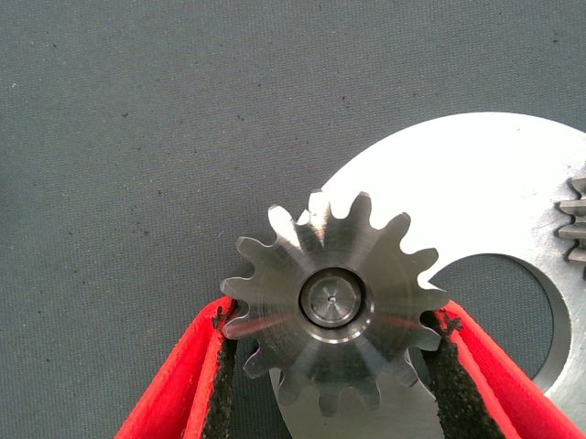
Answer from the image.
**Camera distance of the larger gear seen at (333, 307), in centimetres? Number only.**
8

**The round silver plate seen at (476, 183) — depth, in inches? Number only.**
4

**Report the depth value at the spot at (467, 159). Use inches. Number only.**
4

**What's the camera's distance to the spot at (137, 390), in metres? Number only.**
0.11

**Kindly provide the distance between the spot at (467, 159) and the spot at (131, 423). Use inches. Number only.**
4

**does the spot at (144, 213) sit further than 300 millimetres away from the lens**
nope

